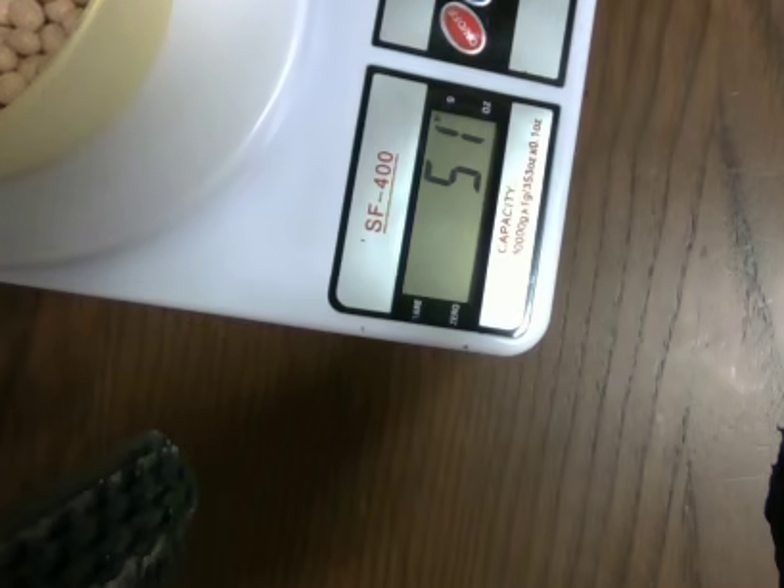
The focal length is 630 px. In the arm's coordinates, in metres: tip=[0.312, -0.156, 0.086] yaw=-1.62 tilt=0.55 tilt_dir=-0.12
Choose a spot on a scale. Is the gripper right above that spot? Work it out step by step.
Scale: at (290, 177)
Going straight down, the gripper lands at: (468, 391)
Error right in the image ~ -0.048 m
Error up in the image ~ 0.060 m
Image right, in the arm's axes = (cos(yaw), sin(yaw)) = (cos(-1.62), sin(-1.62)) = (-0.049, -0.999)
Image up, in the arm's axes = (-sin(yaw), cos(yaw)) = (0.999, -0.049)
Move = error right * image right + error up * image up = -0.048 * (-0.049, -0.999) + 0.060 * (0.999, -0.049) = (0.062, 0.045) m
New position = tip + move = (0.312, -0.156) + (0.062, 0.045) = (0.374, -0.111) m
Length of the move = sqrt(0.062**2 + 0.045**2) = 0.077 m
Lined up (within 0.02 m)? 0.077 >= 0.02, so no
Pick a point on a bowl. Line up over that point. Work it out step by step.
Bowl: at (135, 43)
Going straight down, the gripper lands at: (468, 391)
Error right in the image ~ -0.069 m
Error up in the image ~ 0.078 m
Image right, in the arm's axes = (cos(yaw), sin(yaw)) = (cos(-1.62), sin(-1.62)) = (-0.049, -0.999)
Image up, in the arm's axes = (-sin(yaw), cos(yaw)) = (0.999, -0.049)
Move = error right * image right + error up * image up = -0.069 * (-0.049, -0.999) + 0.078 * (0.999, -0.049) = (0.081, 0.065) m
New position = tip + move = (0.312, -0.156) + (0.081, 0.065) = (0.393, -0.091) m
Length of the move = sqrt(0.081**2 + 0.065**2) = 0.104 m
Lined up already (within 0.02 m)? 0.104 >= 0.02, so no
